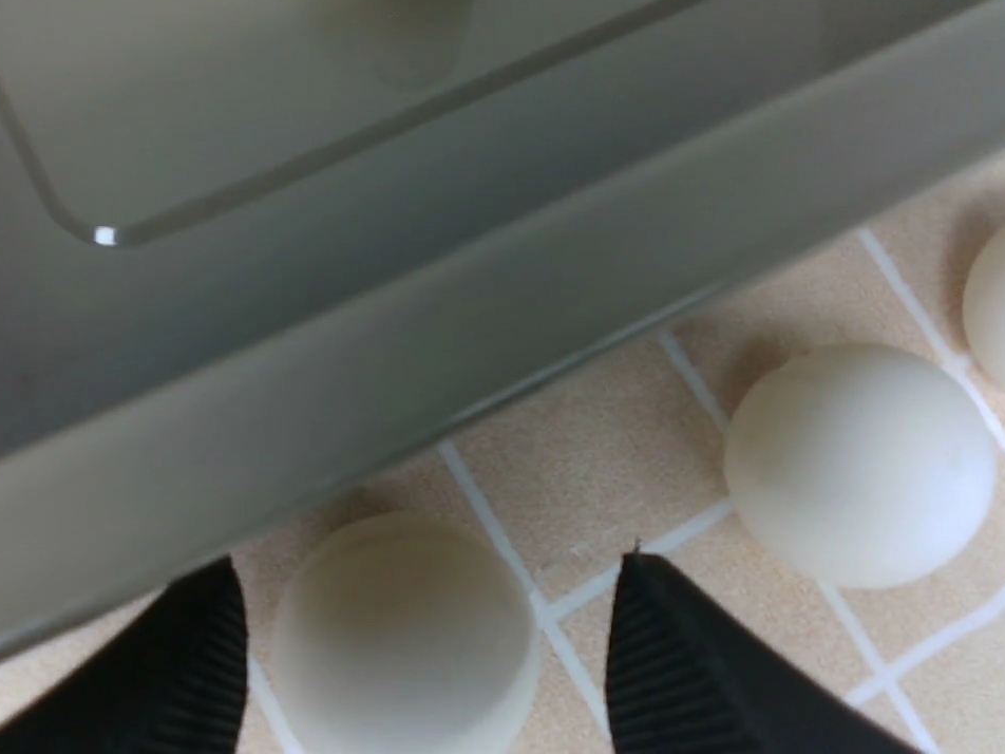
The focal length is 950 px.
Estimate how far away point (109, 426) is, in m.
0.079
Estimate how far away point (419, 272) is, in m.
0.086
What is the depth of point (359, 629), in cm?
13.6
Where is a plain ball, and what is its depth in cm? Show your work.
Pixel: (860, 446)
Opposite edges: (786, 561), (935, 366)
Span in pixels = √((935 − 786)² + (561 − 366)²) = 245 px
True span ≈ 3.9 cm
Distance = focal length × true span / span in pixels = 950 × 3.9 / 245 = 15.1 cm
